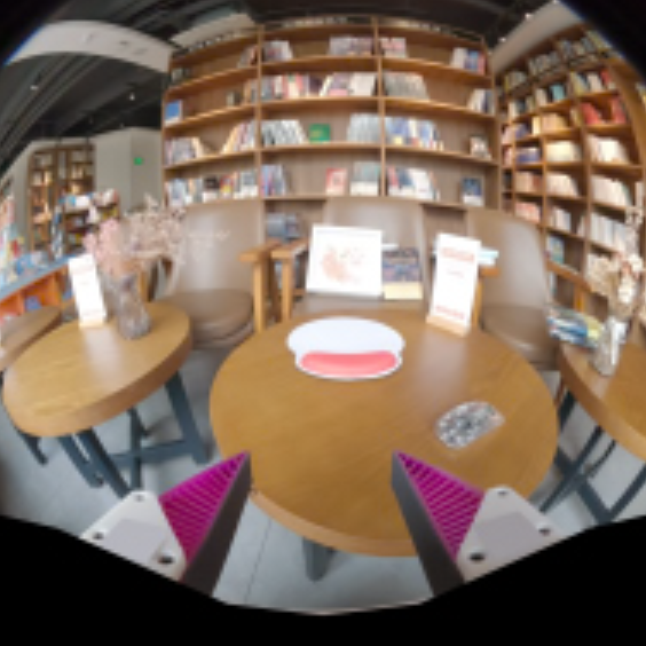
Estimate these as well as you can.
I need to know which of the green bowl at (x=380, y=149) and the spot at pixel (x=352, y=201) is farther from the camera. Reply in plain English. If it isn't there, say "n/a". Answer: n/a
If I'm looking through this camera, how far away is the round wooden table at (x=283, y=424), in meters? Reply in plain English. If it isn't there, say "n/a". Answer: The round wooden table at (x=283, y=424) appears at a camera distance of 0.40 m.
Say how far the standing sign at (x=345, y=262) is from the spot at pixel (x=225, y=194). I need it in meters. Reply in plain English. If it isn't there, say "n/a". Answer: In the real scene, the standing sign at (x=345, y=262) and the spot at pixel (x=225, y=194) are separated by 1.55 m, point to point.
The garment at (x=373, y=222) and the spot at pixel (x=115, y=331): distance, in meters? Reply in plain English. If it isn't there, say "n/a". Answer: n/a
